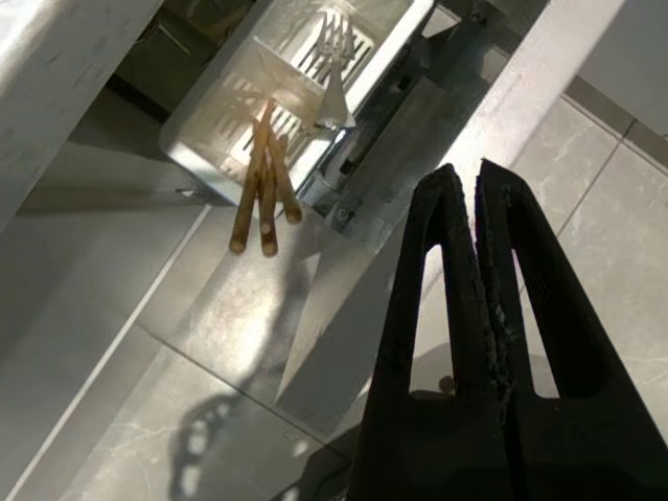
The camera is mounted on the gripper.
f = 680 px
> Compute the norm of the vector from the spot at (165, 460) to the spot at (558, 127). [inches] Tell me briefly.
Around 28.8 inches.
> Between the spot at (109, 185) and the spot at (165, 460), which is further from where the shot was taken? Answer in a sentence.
The spot at (165, 460) is farther.
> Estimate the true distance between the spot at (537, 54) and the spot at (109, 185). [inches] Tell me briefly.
About 9.7 inches apart.
